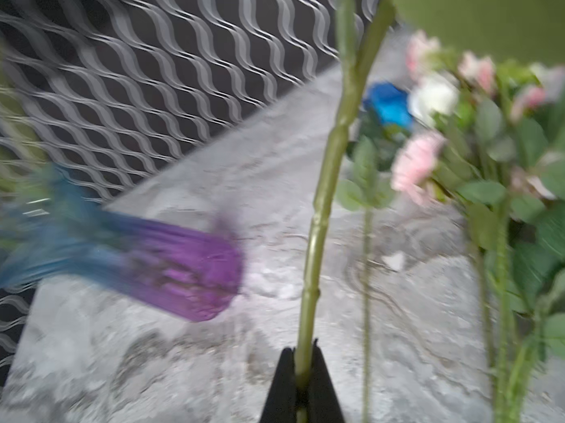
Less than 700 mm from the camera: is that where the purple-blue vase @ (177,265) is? Yes.
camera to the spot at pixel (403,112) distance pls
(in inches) The depth is 11.4 in.
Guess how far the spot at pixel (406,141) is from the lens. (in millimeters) About 293 mm from the camera.
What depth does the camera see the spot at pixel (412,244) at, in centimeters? The depth is 27.1 cm.
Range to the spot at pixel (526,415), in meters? Close to 0.182 m.
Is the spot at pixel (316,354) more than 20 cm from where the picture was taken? No.
